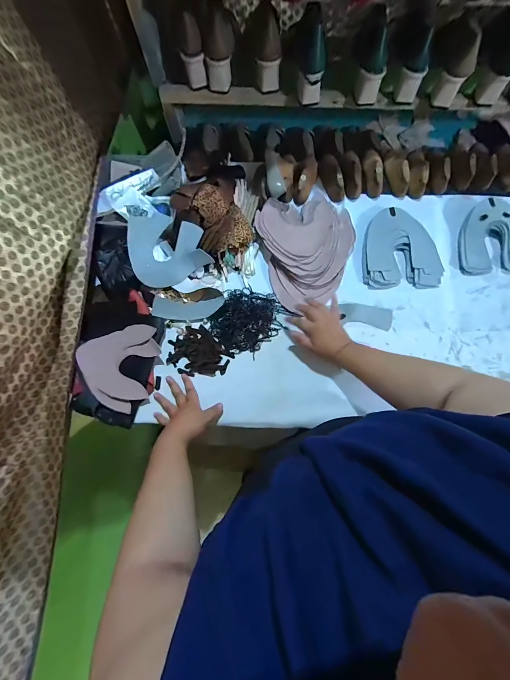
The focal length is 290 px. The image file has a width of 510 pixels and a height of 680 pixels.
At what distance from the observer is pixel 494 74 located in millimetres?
638

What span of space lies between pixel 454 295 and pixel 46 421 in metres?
0.977

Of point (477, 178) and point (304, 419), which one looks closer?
point (304, 419)

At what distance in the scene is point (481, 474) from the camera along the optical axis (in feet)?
0.686

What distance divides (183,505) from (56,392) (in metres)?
0.399

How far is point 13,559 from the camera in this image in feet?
1.869

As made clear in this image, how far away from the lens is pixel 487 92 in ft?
2.172

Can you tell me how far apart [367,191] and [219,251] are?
416 millimetres

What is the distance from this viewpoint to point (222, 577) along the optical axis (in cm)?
23.6

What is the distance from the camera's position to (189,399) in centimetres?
62.9

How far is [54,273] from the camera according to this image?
57.6 centimetres

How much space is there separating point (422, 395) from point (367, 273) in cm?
34.5

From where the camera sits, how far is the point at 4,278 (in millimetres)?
482

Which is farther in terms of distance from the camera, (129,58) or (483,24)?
(129,58)

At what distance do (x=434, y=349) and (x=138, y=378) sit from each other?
662 mm

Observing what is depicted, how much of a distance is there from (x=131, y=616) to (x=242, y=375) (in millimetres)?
418

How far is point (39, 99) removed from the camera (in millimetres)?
540

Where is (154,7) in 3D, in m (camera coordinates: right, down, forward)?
(-0.224, -0.741, 0.654)

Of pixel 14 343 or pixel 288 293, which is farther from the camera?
pixel 288 293

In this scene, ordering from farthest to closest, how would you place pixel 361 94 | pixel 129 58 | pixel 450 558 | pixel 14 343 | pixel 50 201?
1. pixel 129 58
2. pixel 361 94
3. pixel 50 201
4. pixel 14 343
5. pixel 450 558

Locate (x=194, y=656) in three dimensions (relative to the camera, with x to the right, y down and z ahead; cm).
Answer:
(-4.0, 20.8, 19.3)

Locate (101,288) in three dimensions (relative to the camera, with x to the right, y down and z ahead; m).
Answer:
(-0.371, -0.124, 0.710)

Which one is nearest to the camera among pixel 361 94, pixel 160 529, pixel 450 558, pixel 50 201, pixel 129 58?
pixel 450 558
